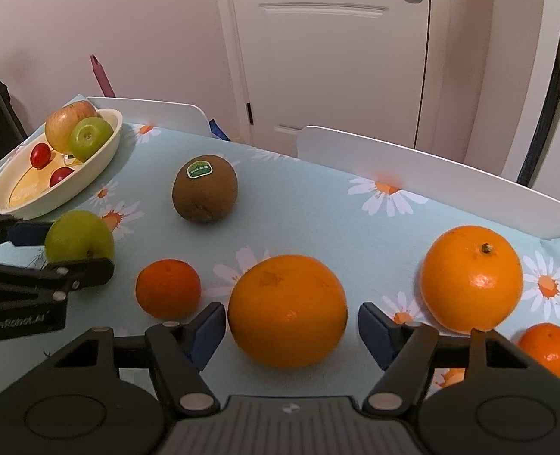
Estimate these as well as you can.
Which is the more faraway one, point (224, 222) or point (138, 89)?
point (138, 89)
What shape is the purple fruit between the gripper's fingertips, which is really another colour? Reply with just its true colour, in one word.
Orange
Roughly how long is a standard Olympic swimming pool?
A standard Olympic swimming pool is 50 metres long.
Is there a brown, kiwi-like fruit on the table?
Yes, there is.
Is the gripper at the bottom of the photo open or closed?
The gripper is open.
